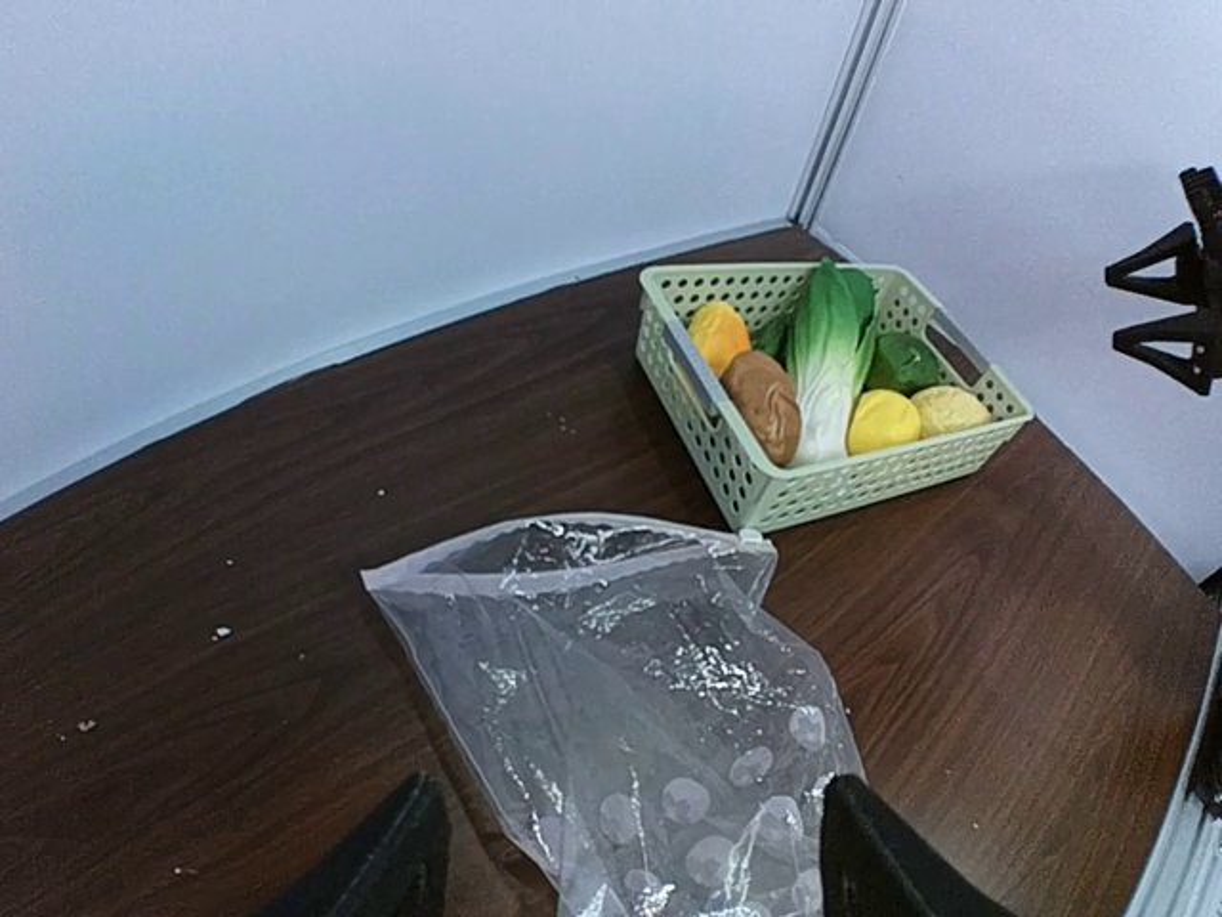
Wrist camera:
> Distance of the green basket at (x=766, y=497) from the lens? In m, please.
It's about 0.392 meters away.
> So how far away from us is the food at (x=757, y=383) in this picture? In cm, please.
39.8 centimeters or so.
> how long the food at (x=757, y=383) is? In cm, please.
It's 6.9 centimeters long.
